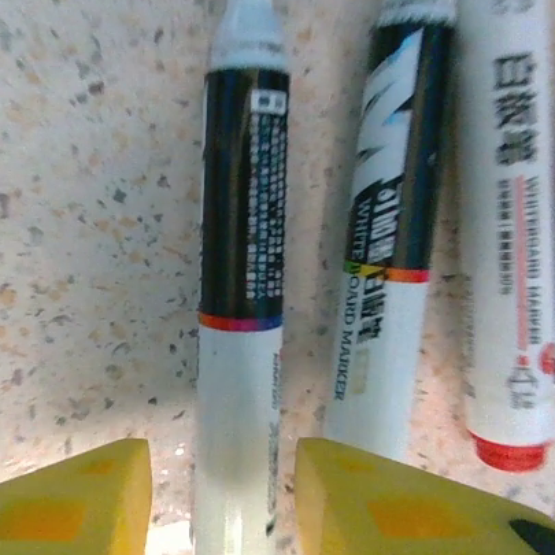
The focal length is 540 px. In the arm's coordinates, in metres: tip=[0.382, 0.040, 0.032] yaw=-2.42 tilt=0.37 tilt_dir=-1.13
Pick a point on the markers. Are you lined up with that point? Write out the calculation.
Markers: pixel (510, 207)
Where the gripper would land: (222, 460)
Gap right in the picture ≈ 0.052 m
Gap up in the picture ≈ 0.044 m
Picture right, in the arm's axes = (cos(yaw), sin(yaw)) = (cos(-2.42), sin(-2.42)) = (-0.751, -0.661)
Picture up, in the arm's axes = (-sin(yaw), cos(yaw)) = (0.661, -0.751)
Move = gap right · picture right + gap up · picture up = 0.052 · (-0.751, -0.661) + 0.044 · (0.661, -0.751) = (-0.010, -0.067) m
Target = tip + move = (0.382, 0.040) + (-0.010, -0.067) = (0.372, -0.027) m
Length of the move = √((-0.010)² + (-0.067)²) = 0.068 m
Lined up (within 0.02 m)? 0.068 ≥ 0.02, so no
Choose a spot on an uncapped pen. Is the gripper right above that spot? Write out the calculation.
Uncapped pen: pixel (239, 274)
Where the gripper would land: (222, 460)
Gap right in the picture ≈ 0.003 m
Gap up in the picture ≈ 0.033 m
Picture right, in the arm's axes = (cos(yaw), sin(yaw)) = (cos(-2.42), sin(-2.42)) = (-0.751, -0.661)
Picture up, in the arm's axes = (-sin(yaw), cos(yaw)) = (0.661, -0.751)
Move = gap right · picture right + gap up · picture up = 0.003 · (-0.751, -0.661) + 0.033 · (0.661, -0.751) = (0.020, -0.027) m
Target = tip + move = (0.382, 0.040) + (0.020, -0.027) = (0.402, 0.013) m
Length of the move = √(0.020² + (-0.027)²) = 0.034 m
Lined up (within 0.02 m)? 0.034 ≥ 0.02, so no
